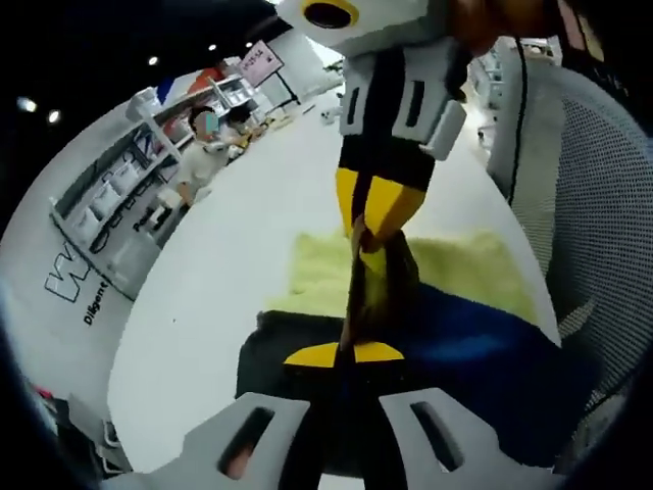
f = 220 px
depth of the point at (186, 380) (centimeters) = 23
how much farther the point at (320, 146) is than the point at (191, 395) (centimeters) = 34
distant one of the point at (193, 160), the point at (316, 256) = point at (193, 160)
